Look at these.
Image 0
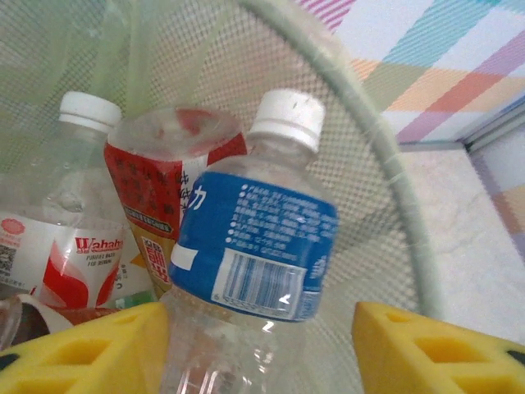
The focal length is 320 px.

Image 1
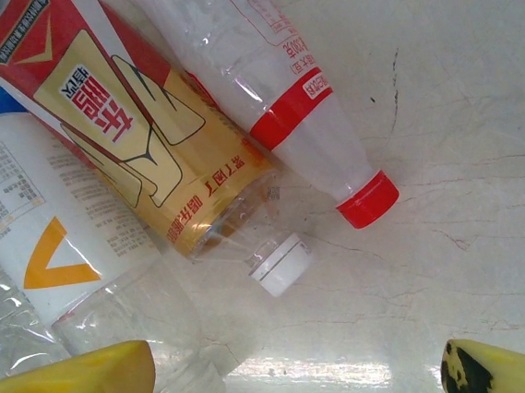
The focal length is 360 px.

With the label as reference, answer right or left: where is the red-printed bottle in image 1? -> right
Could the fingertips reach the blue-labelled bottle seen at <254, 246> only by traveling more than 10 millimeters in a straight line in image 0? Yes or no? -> yes
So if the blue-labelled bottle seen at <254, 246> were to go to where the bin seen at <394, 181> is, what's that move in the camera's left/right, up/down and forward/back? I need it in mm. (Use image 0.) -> right by 57 millimeters / up by 23 millimeters / forward by 23 millimeters
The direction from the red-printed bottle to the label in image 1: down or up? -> down
